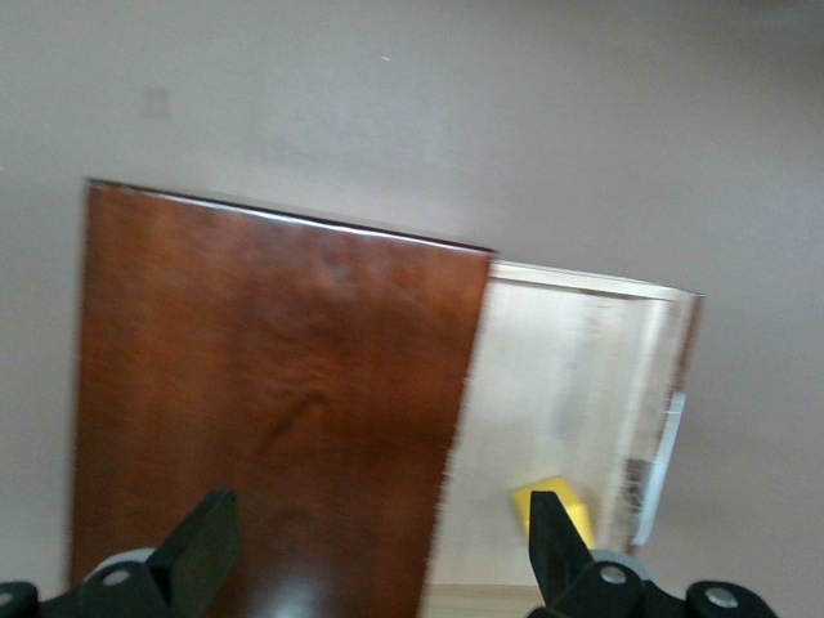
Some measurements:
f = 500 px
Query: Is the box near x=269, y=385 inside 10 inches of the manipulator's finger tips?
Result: Yes
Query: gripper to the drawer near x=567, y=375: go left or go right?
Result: right
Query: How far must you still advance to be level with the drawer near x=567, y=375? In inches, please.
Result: 11.1
